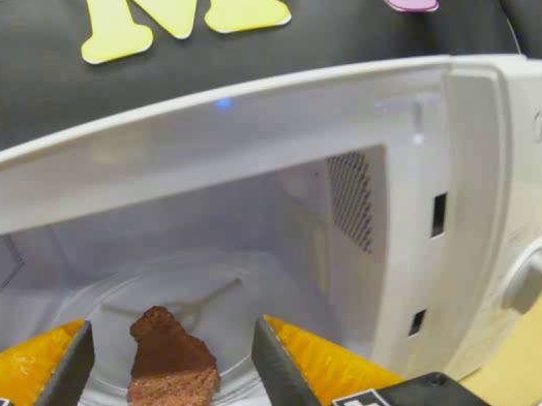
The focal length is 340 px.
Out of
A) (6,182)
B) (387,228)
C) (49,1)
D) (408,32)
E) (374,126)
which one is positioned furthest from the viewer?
(408,32)

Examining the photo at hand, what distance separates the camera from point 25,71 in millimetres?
386

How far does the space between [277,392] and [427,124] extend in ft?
0.41

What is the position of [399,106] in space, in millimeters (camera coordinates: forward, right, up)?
(114, 51, 39)

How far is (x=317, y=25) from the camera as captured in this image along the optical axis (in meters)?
0.52

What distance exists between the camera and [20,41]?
0.37 metres

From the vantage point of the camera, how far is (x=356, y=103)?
4.29 inches

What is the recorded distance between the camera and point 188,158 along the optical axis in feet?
0.33

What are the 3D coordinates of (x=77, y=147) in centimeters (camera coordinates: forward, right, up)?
(8.9, -6.0, 2.0)

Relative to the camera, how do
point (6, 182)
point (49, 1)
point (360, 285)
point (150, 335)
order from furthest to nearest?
1. point (49, 1)
2. point (150, 335)
3. point (360, 285)
4. point (6, 182)

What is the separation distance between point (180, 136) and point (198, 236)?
335mm

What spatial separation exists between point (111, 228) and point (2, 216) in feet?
1.04

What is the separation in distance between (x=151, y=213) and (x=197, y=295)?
142 mm

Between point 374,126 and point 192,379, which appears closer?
point 374,126

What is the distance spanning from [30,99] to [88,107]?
0.10 m

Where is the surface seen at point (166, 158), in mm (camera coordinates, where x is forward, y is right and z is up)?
(99, -32, 16)

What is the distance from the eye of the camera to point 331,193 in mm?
202

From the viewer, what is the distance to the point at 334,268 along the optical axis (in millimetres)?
218

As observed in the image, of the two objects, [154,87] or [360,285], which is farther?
[154,87]

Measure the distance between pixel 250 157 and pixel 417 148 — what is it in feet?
0.23

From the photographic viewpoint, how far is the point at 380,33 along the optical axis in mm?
549

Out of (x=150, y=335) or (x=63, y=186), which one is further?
(x=150, y=335)

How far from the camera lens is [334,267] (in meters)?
0.22
